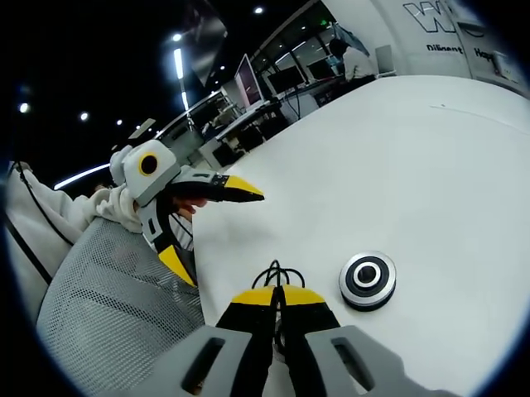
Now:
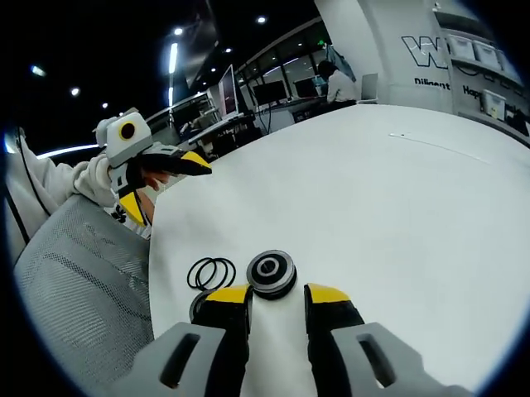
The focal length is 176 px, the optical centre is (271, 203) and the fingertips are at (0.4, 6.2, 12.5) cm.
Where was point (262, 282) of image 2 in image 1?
[358, 291]
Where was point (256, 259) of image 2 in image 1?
[346, 265]
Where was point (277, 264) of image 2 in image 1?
[378, 271]
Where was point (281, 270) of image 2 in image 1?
[382, 275]
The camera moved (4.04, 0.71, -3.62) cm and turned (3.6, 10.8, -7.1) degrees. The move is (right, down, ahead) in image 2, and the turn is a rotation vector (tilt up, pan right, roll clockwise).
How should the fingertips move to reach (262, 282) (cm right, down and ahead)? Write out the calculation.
Match in image 1: (358, 291)
Lens distortion: too large to triangulate
Depth ≈ 13.2 cm
Right of the camera ≈ -0.8 cm
Down from the camera ≈ 6.4 cm
From the fingertips = (right, down, depth) - fingertips = (-0.8, 6.4, 13.2) - (0.4, 6.2, 12.5) = (-1.2, 0.2, 0.7) cm
Between the fingers? maybe
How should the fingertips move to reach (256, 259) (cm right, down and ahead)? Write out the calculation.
Match in image 1: (346, 265)
Lens distortion: too large to triangulate
Depth ≈ 15.3 cm
Right of the camera ≈ -1.4 cm
Down from the camera ≈ 5.0 cm
From the fingertips = (right, down, depth) - fingertips = (-1.4, 5.0, 15.3) - (0.4, 6.2, 12.5) = (-1.8, -1.2, 2.8) cm
Between the fingers? no
